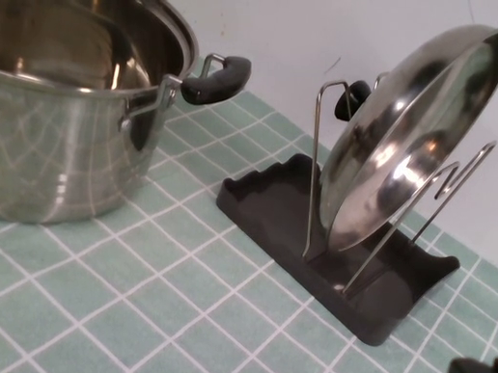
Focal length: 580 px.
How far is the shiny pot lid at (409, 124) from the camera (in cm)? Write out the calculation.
Physical size ≈ 17.7 cm
Edges: (326, 230), (486, 27)
Size in pixels = sqrt((486 - 326)^2 + (230 - 27)^2) = 258 px
Depth = focal length * physical size / size in pixels = 580 * 17.7 / 258 = 39.8 cm
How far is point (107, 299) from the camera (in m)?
0.418
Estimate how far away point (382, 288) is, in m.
0.551
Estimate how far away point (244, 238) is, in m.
0.522
